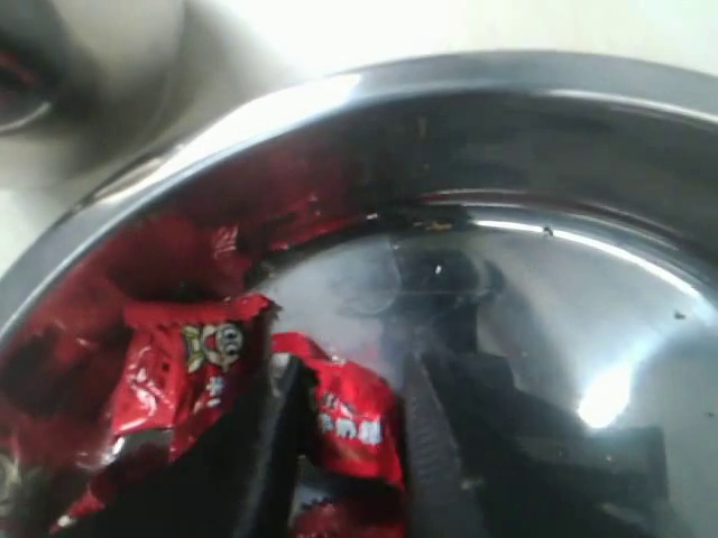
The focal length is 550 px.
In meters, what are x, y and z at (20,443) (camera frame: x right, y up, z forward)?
(-0.071, -0.042, 0.117)

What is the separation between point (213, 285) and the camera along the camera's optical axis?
126 mm

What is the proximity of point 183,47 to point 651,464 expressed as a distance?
0.144m

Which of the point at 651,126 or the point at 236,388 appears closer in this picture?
the point at 651,126

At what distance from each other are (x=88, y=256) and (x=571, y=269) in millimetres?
99

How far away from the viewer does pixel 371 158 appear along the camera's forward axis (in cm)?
10.9

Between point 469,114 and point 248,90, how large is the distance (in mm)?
63

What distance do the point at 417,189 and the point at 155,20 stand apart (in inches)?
2.58

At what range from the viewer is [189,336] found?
0.117 m

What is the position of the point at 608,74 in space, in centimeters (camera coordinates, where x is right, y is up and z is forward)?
(4.0, 2.7, 8.9)

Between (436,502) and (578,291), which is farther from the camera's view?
(578,291)

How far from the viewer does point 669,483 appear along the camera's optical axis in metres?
0.116

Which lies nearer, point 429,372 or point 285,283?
point 429,372

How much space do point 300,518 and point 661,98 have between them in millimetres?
103

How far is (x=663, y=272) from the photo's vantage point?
11.8 centimetres

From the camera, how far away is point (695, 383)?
0.117 metres

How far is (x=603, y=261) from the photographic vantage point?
12.0cm

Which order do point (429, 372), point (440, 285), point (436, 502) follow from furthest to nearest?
point (440, 285)
point (429, 372)
point (436, 502)

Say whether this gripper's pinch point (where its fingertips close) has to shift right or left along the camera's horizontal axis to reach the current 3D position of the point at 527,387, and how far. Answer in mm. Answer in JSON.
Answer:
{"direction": "right", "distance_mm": 38}

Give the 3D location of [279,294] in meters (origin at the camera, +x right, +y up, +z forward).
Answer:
(-0.018, -0.012, 0.130)

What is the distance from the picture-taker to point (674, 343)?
118 mm

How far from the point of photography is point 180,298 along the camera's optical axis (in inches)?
4.84

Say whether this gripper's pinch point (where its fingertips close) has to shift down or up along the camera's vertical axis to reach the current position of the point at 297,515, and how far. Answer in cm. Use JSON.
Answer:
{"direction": "down", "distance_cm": 2.4}

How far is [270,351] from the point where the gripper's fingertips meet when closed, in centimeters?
2.2

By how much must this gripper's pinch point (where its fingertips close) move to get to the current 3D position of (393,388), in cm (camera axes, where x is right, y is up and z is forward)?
(0.9, 0.0, 0.4)

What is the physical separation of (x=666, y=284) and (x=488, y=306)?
0.122 ft

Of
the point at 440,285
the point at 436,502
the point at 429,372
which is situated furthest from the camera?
the point at 440,285
